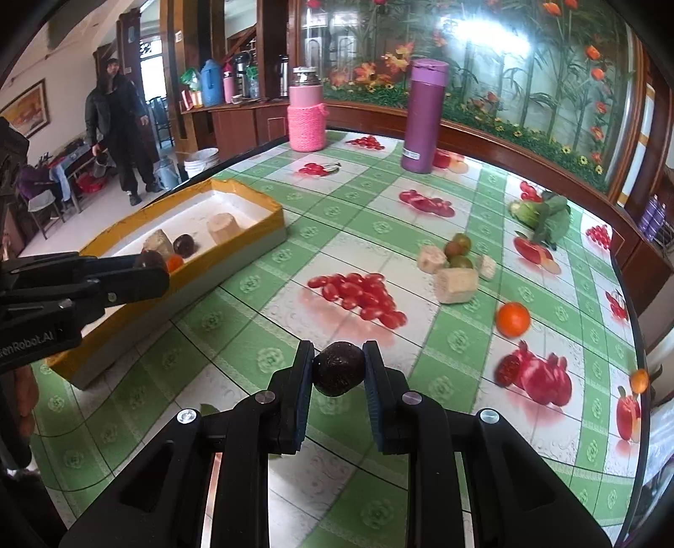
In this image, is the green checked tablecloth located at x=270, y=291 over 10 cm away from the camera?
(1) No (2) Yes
(2) Yes
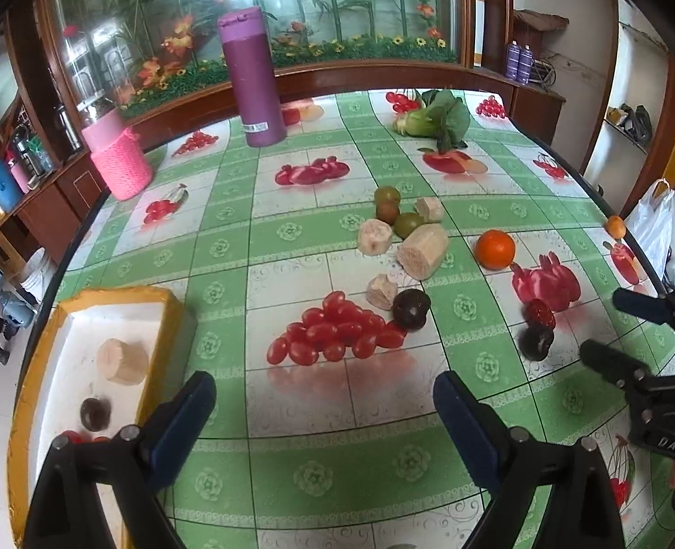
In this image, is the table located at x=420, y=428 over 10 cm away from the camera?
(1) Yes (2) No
(1) Yes
